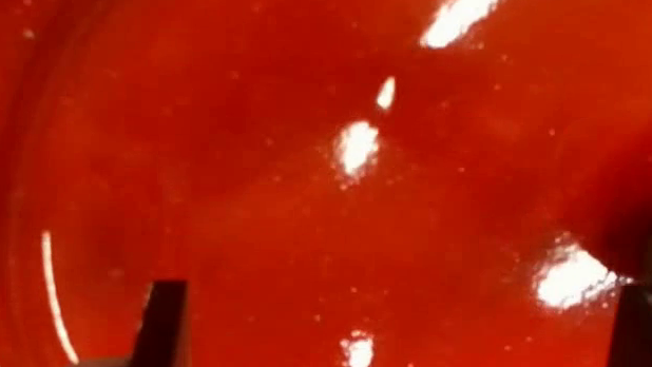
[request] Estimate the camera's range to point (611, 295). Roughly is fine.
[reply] 18 cm
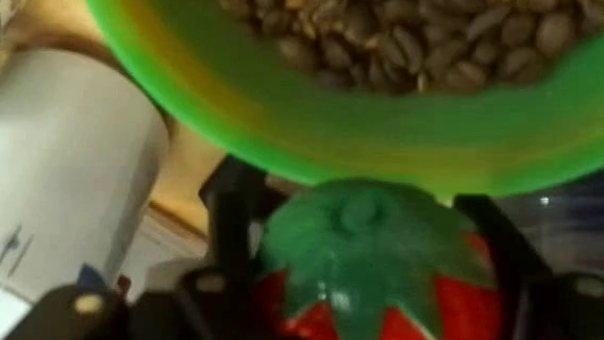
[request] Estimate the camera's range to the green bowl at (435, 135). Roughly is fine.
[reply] 19 cm
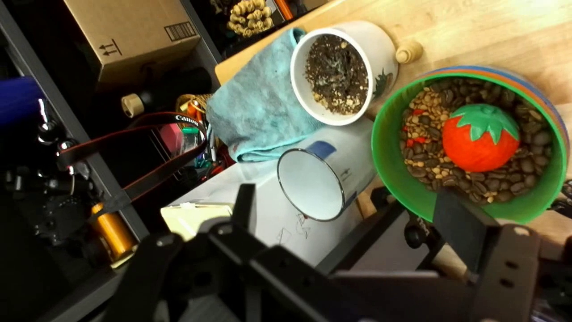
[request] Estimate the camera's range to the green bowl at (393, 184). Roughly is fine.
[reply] 27 cm
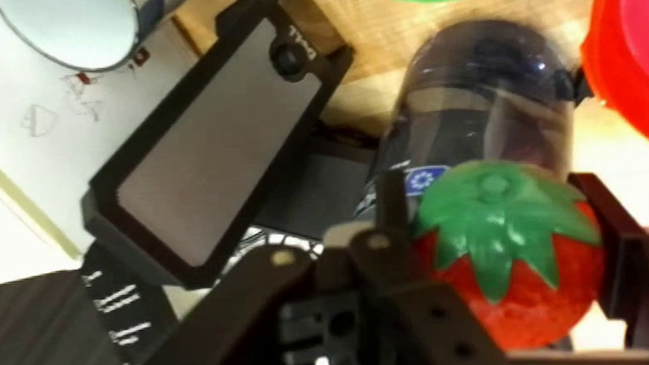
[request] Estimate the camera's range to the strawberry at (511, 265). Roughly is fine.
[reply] 13 cm
